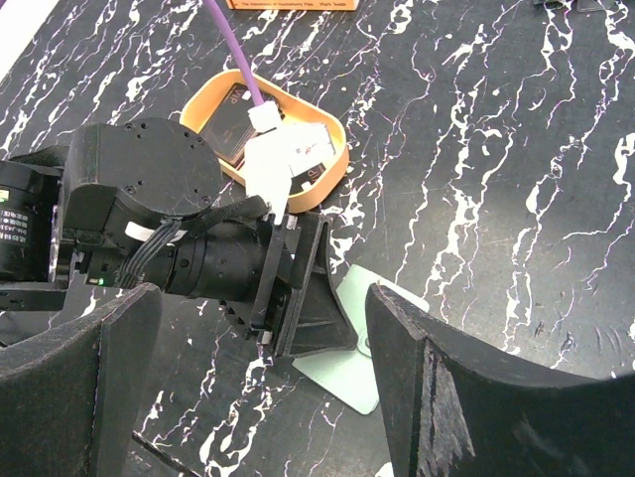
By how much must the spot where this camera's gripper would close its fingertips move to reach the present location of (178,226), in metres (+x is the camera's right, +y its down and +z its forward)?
(-0.050, -0.025, 0.062)

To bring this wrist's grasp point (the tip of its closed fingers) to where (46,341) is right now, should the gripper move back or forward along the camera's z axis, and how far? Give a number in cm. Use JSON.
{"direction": "back", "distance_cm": 6.0}

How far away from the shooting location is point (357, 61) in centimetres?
49.5

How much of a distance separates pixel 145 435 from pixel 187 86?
0.406 m

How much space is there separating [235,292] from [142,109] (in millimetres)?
370

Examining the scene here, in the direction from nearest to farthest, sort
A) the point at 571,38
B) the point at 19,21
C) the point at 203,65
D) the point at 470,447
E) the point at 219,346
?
1. the point at 470,447
2. the point at 219,346
3. the point at 571,38
4. the point at 203,65
5. the point at 19,21

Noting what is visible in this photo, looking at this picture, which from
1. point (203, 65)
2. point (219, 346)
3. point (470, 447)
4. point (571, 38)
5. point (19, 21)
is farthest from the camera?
point (19, 21)

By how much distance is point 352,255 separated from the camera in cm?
41.0

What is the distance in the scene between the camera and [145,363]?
4.93 inches

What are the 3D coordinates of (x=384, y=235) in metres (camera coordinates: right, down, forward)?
(0.062, -0.003, 0.412)

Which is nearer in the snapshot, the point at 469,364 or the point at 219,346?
the point at 469,364

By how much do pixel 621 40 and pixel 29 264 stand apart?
21.09 inches

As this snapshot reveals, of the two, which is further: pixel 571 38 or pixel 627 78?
pixel 571 38

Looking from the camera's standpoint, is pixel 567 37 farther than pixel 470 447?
Yes

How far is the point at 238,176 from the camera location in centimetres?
42.9

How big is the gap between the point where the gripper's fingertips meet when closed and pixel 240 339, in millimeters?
271

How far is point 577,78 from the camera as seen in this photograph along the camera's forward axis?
0.431 meters

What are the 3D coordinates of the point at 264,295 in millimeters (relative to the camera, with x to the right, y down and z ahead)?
(-35, 38, 281)

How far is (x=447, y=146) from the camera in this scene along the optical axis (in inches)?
17.02

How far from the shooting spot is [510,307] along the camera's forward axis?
36.6 cm

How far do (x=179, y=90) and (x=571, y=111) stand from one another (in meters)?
0.437

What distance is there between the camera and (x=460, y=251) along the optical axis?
0.392 m

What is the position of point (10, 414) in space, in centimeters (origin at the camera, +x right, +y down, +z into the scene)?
(-4.7, 2.7, 6.1)

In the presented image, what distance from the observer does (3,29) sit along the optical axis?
650 millimetres

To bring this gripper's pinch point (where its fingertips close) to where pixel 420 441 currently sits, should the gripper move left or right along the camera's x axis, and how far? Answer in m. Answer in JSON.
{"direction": "right", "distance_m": 0.042}

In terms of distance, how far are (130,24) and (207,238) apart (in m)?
0.513

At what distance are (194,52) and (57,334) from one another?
546mm
